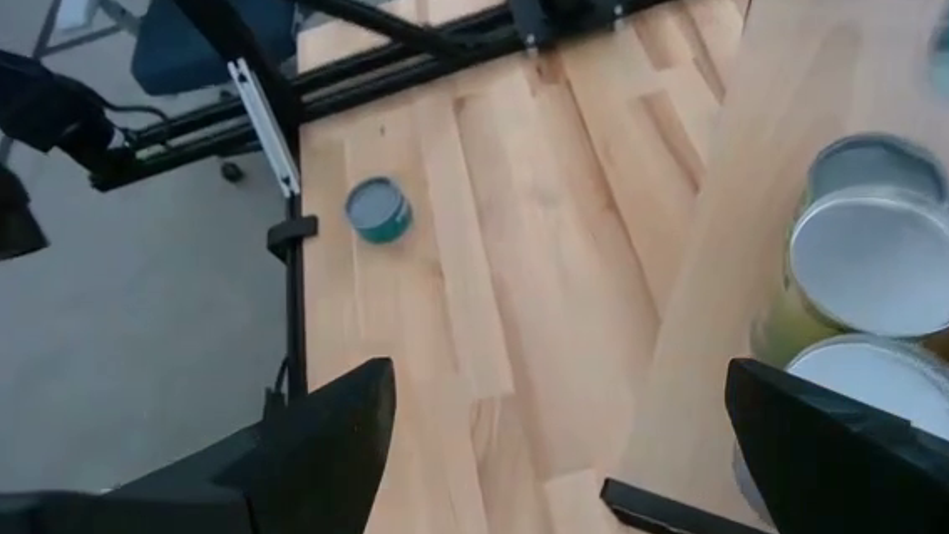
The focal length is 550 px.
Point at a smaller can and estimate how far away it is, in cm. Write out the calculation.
Pixel: (379, 206)
Opposite edges: (357, 231), (399, 189)
Size in pixels = sqrt((399 - 357)**2 + (231 - 189)**2) = 59 px
Real size ~ 6.2 cm
Depth = focal length * real size / size in pixels = 550 * 6.2 / 59 = 57.8 cm
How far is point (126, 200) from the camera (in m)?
1.951
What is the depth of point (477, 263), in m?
0.541
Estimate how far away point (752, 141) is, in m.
0.366
